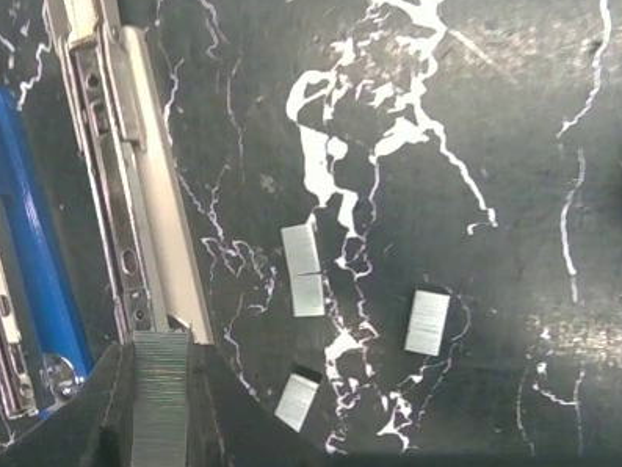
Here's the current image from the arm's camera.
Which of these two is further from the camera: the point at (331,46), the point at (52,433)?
Between the point at (52,433) and the point at (331,46), the one that lies farther from the camera is the point at (331,46).
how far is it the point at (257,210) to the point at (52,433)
The vector from the point at (257,210) to the point at (52,433) has a length of 19.6 centimetres.
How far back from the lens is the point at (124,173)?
The image puts the point at (124,173) at a depth of 25.6 centimetres.
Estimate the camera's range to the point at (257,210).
The range from the camera to the point at (257,210) is 27.8 centimetres.
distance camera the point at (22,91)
Looking through the camera, the point at (22,91) is about 28.4 centimetres away.
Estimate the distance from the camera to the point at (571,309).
From where the picture was taken, the point at (571,309) is about 26.9 centimetres away.
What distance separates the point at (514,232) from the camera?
The estimated depth of the point at (514,232) from the camera is 26.8 centimetres.
